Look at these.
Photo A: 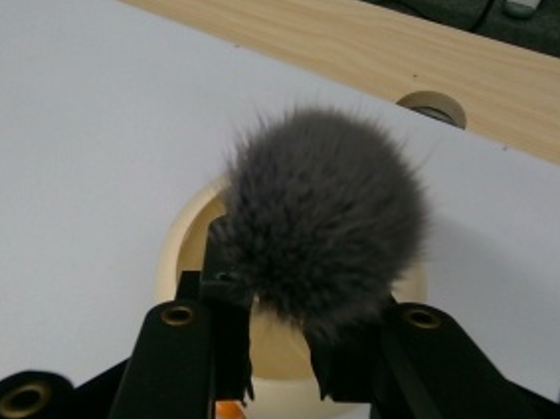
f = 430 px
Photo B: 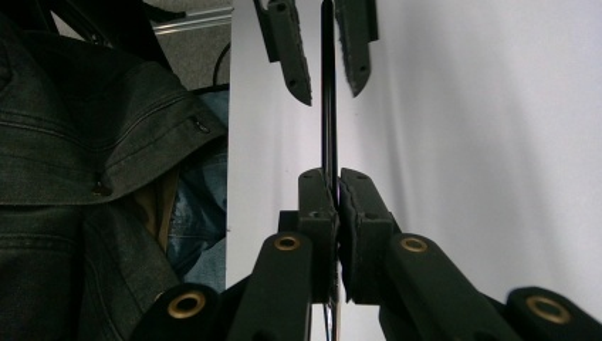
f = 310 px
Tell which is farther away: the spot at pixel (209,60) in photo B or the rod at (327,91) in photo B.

spot at pixel (209,60) in photo B

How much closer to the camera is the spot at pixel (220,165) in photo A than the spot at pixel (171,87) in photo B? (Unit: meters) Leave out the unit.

0.060

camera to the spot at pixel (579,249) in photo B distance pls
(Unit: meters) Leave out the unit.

0.177

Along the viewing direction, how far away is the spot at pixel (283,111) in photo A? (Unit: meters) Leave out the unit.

0.296

